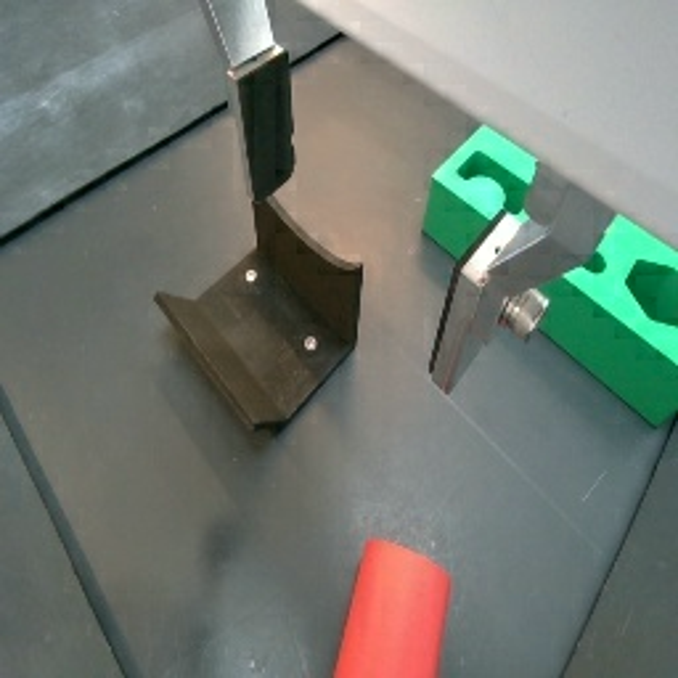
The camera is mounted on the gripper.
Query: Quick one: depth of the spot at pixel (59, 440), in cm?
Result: 30.3 centimeters
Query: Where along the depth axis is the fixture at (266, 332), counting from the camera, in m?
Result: 0.341 meters
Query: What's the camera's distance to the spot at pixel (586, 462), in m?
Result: 0.303 meters
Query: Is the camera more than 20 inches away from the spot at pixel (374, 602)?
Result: No
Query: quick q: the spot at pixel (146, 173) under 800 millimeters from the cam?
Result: Yes
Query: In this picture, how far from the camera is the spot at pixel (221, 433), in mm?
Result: 309 millimeters
